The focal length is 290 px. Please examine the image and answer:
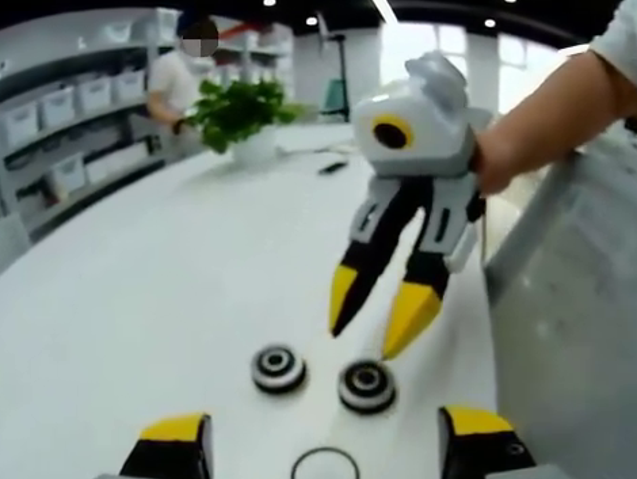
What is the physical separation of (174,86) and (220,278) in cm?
158.8

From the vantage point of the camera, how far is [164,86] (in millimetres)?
1346

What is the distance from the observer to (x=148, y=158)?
2181 mm

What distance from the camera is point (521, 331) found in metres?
0.23

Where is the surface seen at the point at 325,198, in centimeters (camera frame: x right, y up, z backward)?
(1.4, 7.9, -55.5)

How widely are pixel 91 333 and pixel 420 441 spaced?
37.0 centimetres

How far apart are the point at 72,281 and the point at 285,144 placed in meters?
1.00

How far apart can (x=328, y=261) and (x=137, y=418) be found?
27.4 centimetres

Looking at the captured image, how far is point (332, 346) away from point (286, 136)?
1.39 m

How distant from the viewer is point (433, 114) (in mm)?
150

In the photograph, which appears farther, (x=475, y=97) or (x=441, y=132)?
(x=475, y=97)

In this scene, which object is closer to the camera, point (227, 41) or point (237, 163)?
point (237, 163)

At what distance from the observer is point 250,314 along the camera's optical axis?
0.918 ft

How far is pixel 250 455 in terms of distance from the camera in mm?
149

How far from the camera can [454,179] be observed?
177 millimetres

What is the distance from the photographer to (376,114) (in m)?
0.17

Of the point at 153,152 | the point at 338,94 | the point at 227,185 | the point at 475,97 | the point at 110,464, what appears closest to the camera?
the point at 110,464

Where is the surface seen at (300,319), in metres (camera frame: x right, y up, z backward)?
(-0.018, -0.076, -0.268)

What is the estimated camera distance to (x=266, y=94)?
2.518 ft

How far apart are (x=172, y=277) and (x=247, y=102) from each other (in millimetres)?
589

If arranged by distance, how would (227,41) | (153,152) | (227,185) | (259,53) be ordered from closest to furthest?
(227,185), (153,152), (227,41), (259,53)

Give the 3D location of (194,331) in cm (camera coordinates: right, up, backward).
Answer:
(-12.5, -8.9, -25.9)

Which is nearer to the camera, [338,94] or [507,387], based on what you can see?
[507,387]
